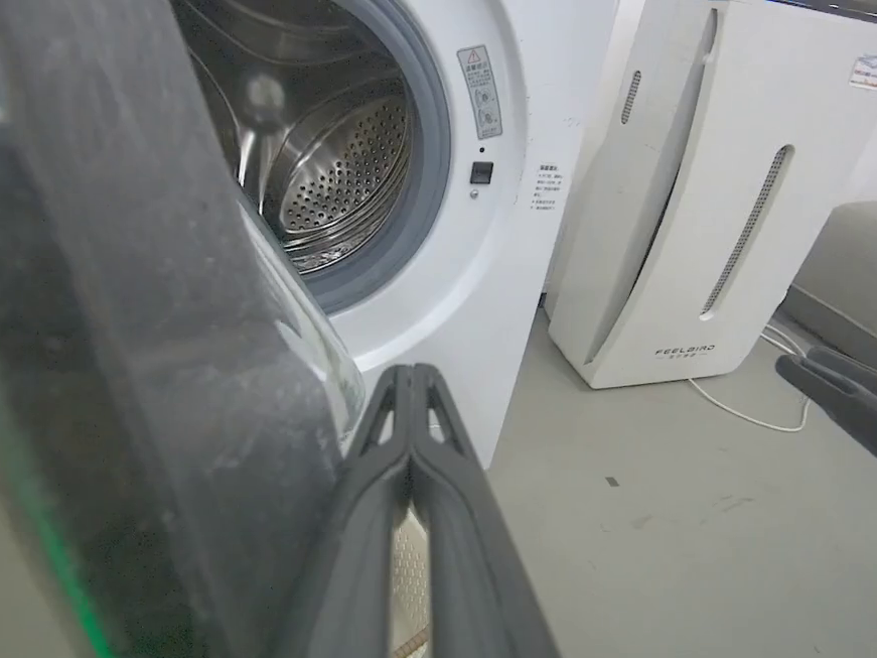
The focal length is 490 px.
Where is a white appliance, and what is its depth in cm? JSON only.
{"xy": [759, 79], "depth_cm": 66.6}
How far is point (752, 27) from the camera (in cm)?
62.3
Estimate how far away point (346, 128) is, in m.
0.795
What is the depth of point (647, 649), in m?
0.597
